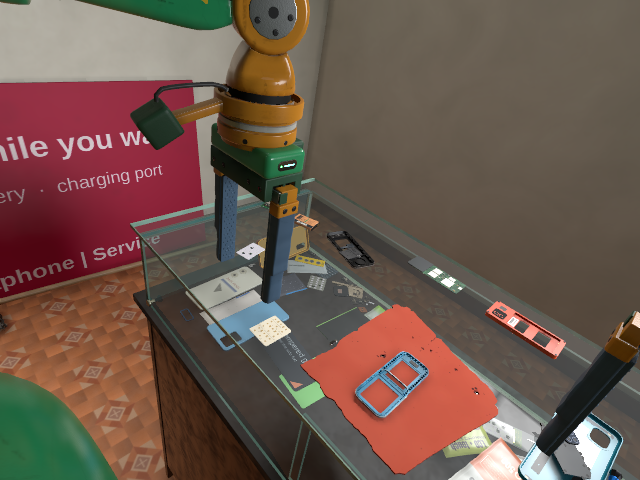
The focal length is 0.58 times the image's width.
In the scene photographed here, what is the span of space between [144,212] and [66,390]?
901 mm

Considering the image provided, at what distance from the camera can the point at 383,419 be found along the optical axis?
17.85 inches

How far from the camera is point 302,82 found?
2400mm

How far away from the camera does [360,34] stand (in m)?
2.151

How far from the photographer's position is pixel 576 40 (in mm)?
1476

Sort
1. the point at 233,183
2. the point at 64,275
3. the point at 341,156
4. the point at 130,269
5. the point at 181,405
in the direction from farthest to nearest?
1. the point at 341,156
2. the point at 130,269
3. the point at 64,275
4. the point at 181,405
5. the point at 233,183

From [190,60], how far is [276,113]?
1.858 m

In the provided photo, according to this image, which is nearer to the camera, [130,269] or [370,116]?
[130,269]

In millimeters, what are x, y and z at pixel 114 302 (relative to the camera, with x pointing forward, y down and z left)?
(1790, 293, 963)

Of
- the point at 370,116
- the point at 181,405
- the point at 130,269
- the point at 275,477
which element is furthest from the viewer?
the point at 370,116

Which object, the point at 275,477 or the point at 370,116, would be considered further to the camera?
the point at 370,116

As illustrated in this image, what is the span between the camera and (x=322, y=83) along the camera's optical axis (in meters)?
2.454

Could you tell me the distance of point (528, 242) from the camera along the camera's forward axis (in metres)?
1.820

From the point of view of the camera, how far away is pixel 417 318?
611mm

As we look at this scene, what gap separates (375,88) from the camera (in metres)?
2.182

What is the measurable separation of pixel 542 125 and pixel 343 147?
1168mm

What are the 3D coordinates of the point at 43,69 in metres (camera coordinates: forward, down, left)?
(1.482, -0.662, 1.073)

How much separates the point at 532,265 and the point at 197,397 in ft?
5.500

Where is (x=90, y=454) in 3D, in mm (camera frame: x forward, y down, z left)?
(81, 46, 49)

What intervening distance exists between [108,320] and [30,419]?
6.159 ft

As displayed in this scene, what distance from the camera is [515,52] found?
1.634m

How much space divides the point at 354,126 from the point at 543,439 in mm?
2266

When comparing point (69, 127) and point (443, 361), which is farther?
point (69, 127)
